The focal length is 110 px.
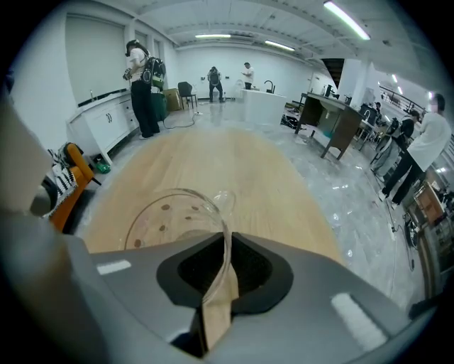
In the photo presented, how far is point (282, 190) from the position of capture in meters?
0.197

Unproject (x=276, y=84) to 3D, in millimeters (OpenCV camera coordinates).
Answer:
(2041, -4027, 3405)

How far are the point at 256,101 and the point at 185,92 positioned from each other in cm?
203.6

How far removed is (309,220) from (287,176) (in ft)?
0.344

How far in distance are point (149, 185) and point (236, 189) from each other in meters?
0.183

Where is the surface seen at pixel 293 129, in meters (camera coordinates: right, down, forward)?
(1.248, -0.977, 1.776)

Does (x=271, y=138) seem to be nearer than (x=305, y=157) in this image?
No

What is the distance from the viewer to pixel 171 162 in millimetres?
252

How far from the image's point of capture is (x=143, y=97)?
1.000m

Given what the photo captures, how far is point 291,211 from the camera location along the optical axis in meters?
0.166

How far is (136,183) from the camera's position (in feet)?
0.650

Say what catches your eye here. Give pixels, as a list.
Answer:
- clear glass cup (171, 214)

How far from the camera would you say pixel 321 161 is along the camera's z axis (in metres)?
1.088

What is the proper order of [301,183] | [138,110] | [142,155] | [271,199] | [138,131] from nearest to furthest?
1. [271,199]
2. [301,183]
3. [142,155]
4. [138,110]
5. [138,131]

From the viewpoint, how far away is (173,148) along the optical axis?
295 millimetres

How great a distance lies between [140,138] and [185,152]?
1.813 m

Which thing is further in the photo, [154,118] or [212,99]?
[212,99]

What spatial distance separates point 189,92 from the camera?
2307 millimetres
